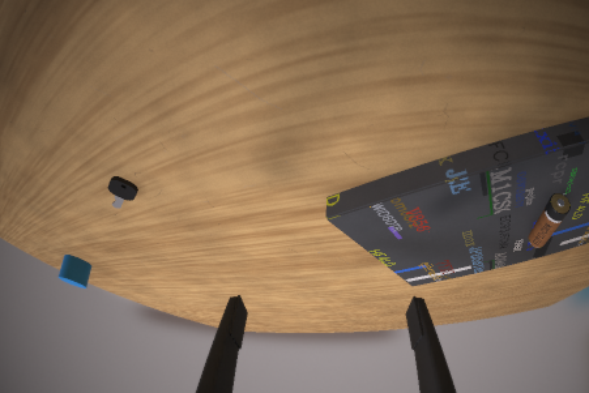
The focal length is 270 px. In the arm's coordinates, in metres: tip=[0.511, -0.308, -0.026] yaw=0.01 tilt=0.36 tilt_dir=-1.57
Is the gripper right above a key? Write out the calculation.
Key: pixel (122, 191)
Spot straight below the gripper: (327, 218)
Error right in the image ≈ -0.134 m
Error up in the image ≈ 0.019 m
Image right, in the arm's axes = (cos(yaw), sin(yaw)) = (cos(0.01), sin(0.01)) = (1.000, 0.010)
Image up, in the arm's axes = (-sin(yaw), cos(yaw)) = (-0.010, 1.000)
Move = error right × image right + error up × image up = -0.134 × (1.000, 0.010) + 0.019 × (-0.010, 1.000) = (-0.134, 0.018) m
Goal = tip + move = (0.511, -0.308) + (-0.134, 0.018) = (0.377, -0.290) m
Length of the move = √((-0.134)² + 0.018²) = 0.135 m
Lined up (within 0.02 m)? 0.135 ≥ 0.02, so no
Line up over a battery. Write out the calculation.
Battery: pixel (549, 220)
Spot straight below the gripper: (327, 218)
Error right in the image ≈ 0.130 m
Error up in the image ≈ 0.026 m
Image right, in the arm's axes = (cos(yaw), sin(yaw)) = (cos(0.01), sin(0.01)) = (1.000, 0.010)
Image up, in the arm's axes = (-sin(yaw), cos(yaw)) = (-0.010, 1.000)
Move = error right × image right + error up × image up = 0.130 × (1.000, 0.010) + 0.026 × (-0.010, 1.000) = (0.130, 0.027) m
Goal = tip + move = (0.511, -0.308) + (0.130, 0.027) = (0.641, -0.281) m
Length of the move = √(0.130² + 0.027²) = 0.133 m
Lined up before the move (within 0.02 m)? 0.133 ≥ 0.02, so no
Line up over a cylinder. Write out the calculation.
Cylinder: pixel (75, 270)
Spot straight below the gripper: (327, 218)
Error right in the image ≈ -0.356 m
Error up in the image ≈ -0.125 m
Image right, in the arm's axes = (cos(yaw), sin(yaw)) = (cos(0.01), sin(0.01)) = (1.000, 0.010)
Image up, in the arm's axes = (-sin(yaw), cos(yaw)) = (-0.010, 1.000)
Move = error right × image right + error up × image up = -0.356 × (1.000, 0.010) + (-0.125) × (-0.010, 1.000) = (-0.355, -0.129) m
Goal = tip + move = (0.511, -0.308) + (-0.355, -0.129) = (0.156, -0.437) m
Length of the move = √((-0.355)² + (-0.129)²) = 0.378 m
Lined up before the move (within 0.02 m)? 0.378 ≥ 0.02, so no
